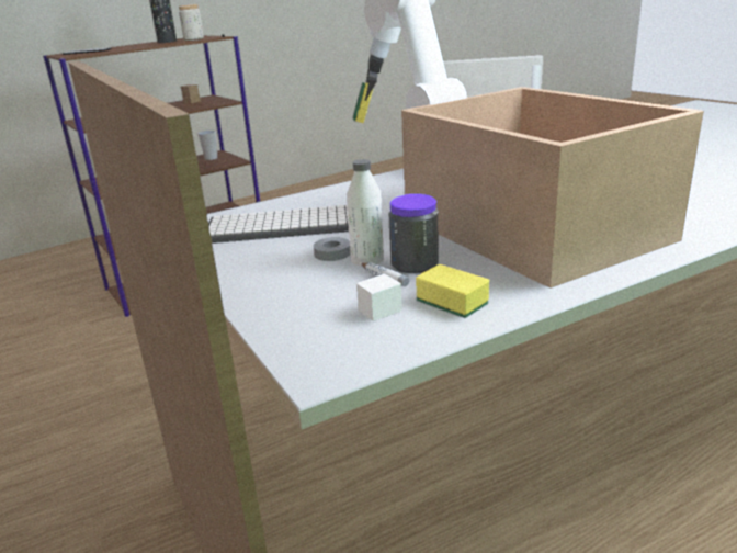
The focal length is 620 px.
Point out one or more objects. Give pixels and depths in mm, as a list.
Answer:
- keyboard (279, 224): 1254 mm
- jar (414, 233): 1009 mm
- block (378, 297): 897 mm

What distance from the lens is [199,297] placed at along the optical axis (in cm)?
61.4

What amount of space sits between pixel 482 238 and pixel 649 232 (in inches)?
10.48

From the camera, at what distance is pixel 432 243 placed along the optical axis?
102.9 centimetres

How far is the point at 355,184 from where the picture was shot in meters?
1.034

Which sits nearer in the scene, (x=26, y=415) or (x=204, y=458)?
(x=204, y=458)

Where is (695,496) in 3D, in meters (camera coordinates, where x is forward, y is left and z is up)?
(1.479, -0.749, -0.505)

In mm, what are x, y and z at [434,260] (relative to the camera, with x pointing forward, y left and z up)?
(1047, -110, 27)

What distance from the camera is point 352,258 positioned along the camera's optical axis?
1.095 meters

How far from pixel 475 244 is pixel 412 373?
1.236 ft

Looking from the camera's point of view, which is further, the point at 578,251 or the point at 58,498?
the point at 58,498

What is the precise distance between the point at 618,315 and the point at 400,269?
145.2 cm

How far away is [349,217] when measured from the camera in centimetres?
106.3

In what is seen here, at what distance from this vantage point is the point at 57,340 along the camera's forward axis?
2.287m

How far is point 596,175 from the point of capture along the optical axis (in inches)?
36.72

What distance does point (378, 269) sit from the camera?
103.3 cm

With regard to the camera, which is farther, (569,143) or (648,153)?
(648,153)

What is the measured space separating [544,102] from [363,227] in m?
0.493
